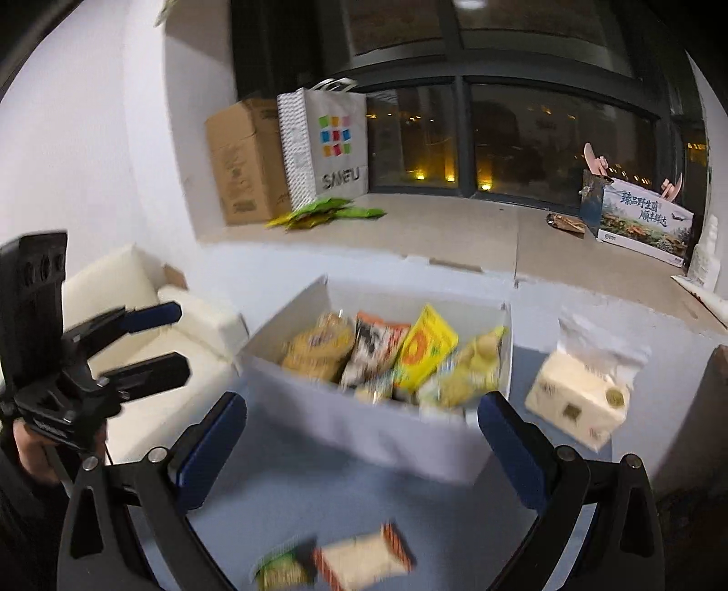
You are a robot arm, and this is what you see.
Query: For the log: distance between the cardboard carton at (241, 159) and the yellow packet at (423, 350) (centimeters)?
Result: 75.1 centimeters
Query: What's the depth to the tissue pack at (578, 400) (centimeters)?
Result: 23.8 centimeters
Query: 200 centimeters — is the cardboard carton at (241, 159) closer than that to the camera? (yes/no)
Result: yes
Query: the depth at the paper bag at (326, 141) (centimeters)?
Result: 74.1 centimeters
Query: Let me know how far beyond the spot at pixel (586, 322) the yellow packet at (423, 350) sits along the viewing direction. I need it in centimeters.
Result: 10.6 centimeters
Query: how far apart the tissue pack at (578, 400) and the paper bag at (326, 141)
I need it in centimeters.
Result: 88.3 centimeters
Query: What's farther from the viewpoint: the spot at pixel (356, 133) or the spot at pixel (232, 496)?
Result: the spot at pixel (356, 133)
